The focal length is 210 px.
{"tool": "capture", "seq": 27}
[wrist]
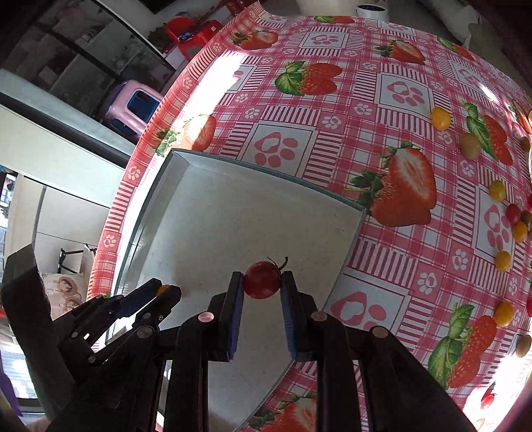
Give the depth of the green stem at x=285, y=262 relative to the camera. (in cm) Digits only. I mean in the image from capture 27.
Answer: 16.4
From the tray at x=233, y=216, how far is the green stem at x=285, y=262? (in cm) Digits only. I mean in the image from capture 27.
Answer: 6.7
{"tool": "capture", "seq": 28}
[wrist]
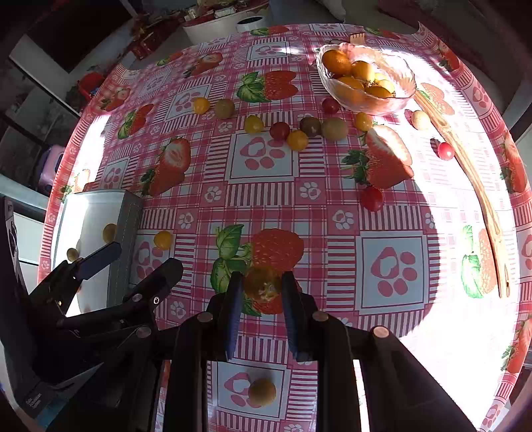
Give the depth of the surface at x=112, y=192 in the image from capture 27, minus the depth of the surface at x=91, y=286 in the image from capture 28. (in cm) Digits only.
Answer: 86.2
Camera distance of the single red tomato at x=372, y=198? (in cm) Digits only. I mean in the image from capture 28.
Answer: 15.3
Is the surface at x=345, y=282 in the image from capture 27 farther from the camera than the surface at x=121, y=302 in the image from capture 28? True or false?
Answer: false
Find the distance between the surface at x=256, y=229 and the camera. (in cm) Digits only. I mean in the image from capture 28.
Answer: 18.5
